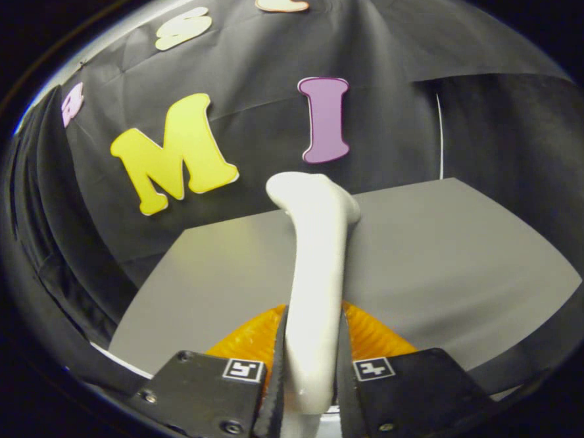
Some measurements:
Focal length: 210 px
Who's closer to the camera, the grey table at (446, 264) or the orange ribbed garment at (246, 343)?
orange ribbed garment
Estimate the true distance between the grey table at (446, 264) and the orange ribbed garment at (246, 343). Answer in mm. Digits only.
180
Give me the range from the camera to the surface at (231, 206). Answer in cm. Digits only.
60.8
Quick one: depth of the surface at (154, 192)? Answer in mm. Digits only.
533
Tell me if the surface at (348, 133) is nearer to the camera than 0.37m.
No.
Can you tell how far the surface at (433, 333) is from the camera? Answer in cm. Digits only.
9.9
